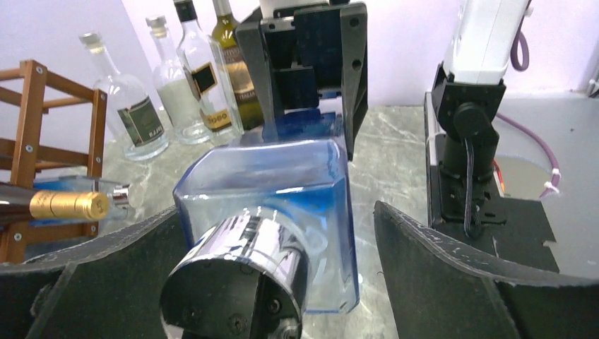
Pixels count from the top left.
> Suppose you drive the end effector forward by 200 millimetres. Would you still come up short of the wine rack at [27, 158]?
No
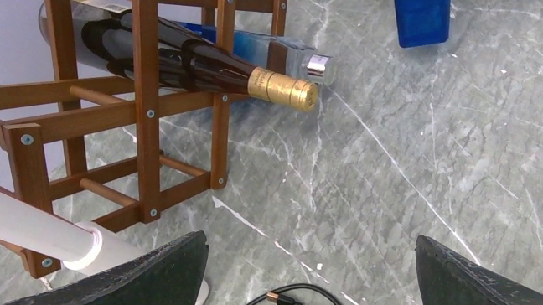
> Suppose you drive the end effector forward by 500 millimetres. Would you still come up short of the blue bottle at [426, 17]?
No
